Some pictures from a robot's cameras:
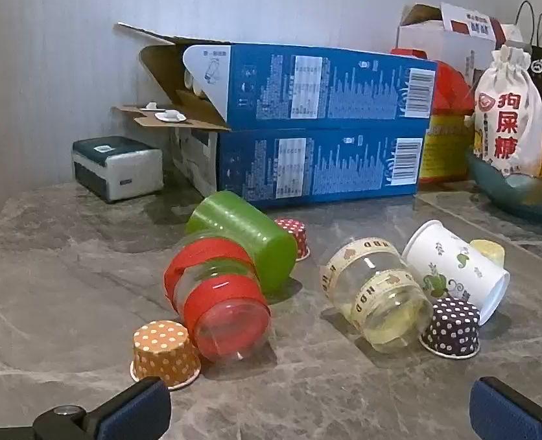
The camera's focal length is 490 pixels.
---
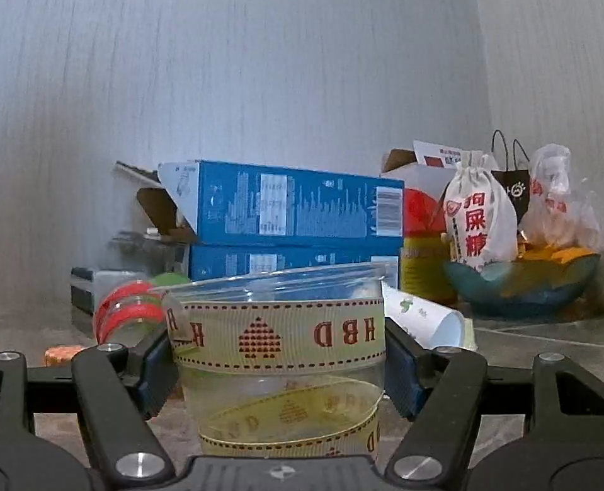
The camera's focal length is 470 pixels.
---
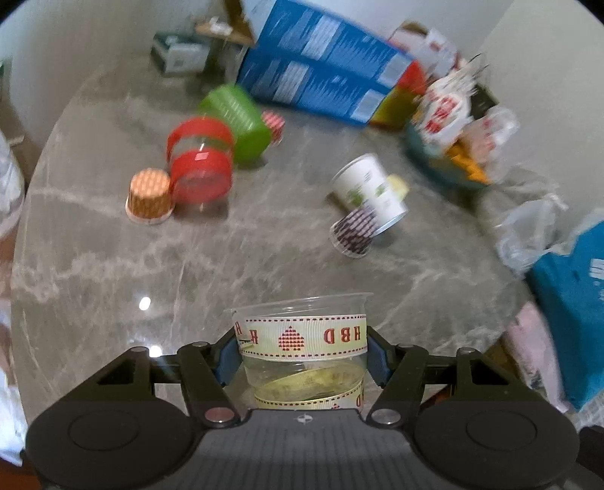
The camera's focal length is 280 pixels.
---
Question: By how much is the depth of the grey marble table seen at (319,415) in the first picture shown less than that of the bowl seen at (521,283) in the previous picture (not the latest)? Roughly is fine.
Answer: 27 cm.

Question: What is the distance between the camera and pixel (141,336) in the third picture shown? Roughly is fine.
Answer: ~17 cm.

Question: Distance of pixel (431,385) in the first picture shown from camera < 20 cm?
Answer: No.

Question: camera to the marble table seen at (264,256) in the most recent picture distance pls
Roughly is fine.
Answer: ~25 cm.

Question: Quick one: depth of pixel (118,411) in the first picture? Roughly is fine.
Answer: ~10 cm.

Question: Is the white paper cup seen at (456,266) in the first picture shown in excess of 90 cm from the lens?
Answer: No.

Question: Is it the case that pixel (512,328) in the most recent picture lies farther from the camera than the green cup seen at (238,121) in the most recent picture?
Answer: Yes.

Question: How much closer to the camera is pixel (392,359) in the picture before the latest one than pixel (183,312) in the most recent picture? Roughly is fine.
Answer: 6 cm.

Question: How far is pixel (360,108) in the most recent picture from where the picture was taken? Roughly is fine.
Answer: ~49 cm.

